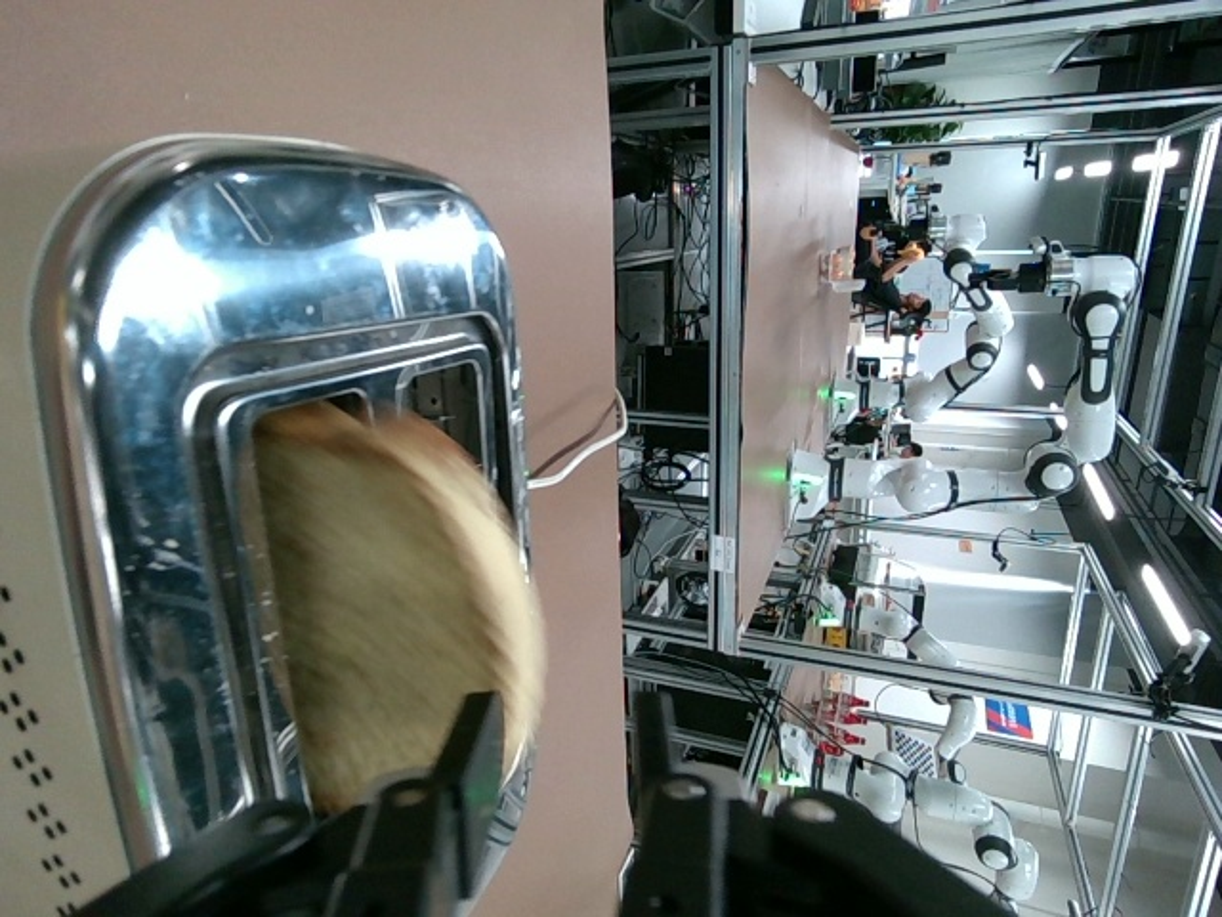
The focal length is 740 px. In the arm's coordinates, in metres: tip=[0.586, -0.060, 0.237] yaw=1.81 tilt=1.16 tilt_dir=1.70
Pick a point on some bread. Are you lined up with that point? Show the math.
Bread: at (405, 597)
Where the gripper would land if it went straight down: (435, 698)
Gap right in the image ≈ -0.005 m
Gap up in the image ≈ 0.028 m
Image right, in the arm's axes = (cos(yaw), sin(yaw)) = (cos(1.81), sin(1.81)) = (-0.237, 0.972)
Image up, in the arm's axes = (-sin(yaw), cos(yaw)) = (-0.972, -0.237)
Move = gap right × image right + gap up × image up = -0.005 × (-0.237, 0.972) + 0.028 × (-0.972, -0.237) = (-0.026, -0.011) m
Goal = tip + move = (0.586, -0.060) + (-0.026, -0.011) = (0.560, -0.071) m
Length of the move = √((-0.026)² + (-0.011)²) = 0.028 m
Lined up (within 0.02 m)? 0.028 ≥ 0.02, so no
